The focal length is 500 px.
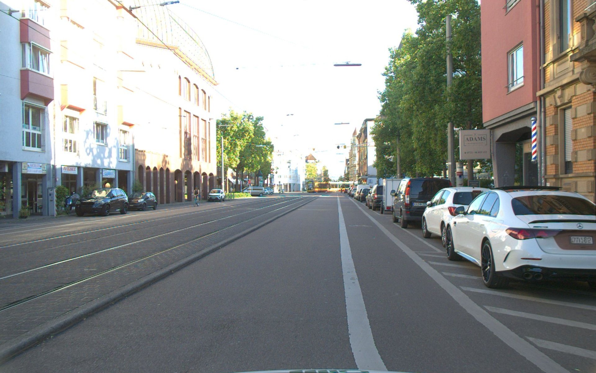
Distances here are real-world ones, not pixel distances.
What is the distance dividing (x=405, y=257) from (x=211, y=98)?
64.7m

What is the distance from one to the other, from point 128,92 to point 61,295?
3798cm

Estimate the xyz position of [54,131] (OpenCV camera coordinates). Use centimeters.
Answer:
(-1565, -313, 3157)

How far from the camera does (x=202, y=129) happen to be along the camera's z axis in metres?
67.7

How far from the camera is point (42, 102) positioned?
30.4 m

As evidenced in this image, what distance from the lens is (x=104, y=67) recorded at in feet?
127

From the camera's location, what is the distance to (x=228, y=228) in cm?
1774

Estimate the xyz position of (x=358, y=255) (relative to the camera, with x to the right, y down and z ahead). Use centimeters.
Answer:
(122, 153, 1113)

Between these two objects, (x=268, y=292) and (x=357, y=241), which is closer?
(x=268, y=292)

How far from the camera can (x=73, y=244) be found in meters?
13.5

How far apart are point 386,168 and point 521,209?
62.2 m

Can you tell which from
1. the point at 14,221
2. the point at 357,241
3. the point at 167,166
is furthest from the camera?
the point at 167,166

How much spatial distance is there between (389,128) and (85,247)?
43.1m

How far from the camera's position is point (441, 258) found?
10.7 m

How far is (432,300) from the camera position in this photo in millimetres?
6748

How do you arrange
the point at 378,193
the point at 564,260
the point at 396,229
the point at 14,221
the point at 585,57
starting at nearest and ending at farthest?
the point at 564,260, the point at 585,57, the point at 396,229, the point at 14,221, the point at 378,193

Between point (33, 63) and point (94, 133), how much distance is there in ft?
27.8

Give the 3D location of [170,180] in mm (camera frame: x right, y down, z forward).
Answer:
(-14081, -284, 53522)

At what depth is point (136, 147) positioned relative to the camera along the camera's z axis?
51.4 m

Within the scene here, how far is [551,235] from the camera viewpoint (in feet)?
22.1

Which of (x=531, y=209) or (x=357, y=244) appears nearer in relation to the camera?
(x=531, y=209)

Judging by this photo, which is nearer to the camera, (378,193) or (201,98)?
(378,193)

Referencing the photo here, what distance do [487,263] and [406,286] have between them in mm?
1425
